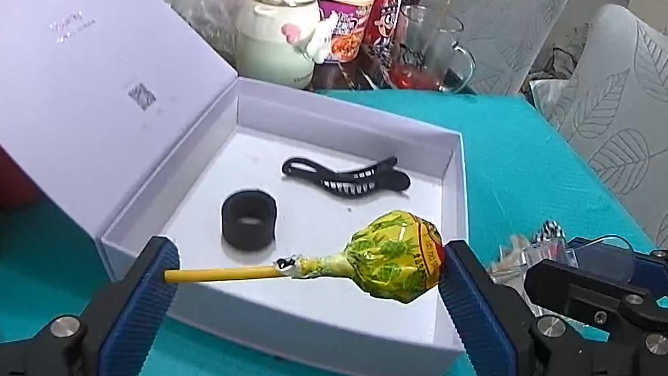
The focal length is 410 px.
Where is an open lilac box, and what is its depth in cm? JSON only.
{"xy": [306, 332], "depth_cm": 20.6}
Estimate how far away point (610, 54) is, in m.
0.496
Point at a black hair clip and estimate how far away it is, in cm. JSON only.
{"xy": [346, 178], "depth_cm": 34.4}
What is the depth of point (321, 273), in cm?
10.5
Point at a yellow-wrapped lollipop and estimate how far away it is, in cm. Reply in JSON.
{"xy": [396, 257], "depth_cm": 10.2}
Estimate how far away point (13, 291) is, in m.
0.227
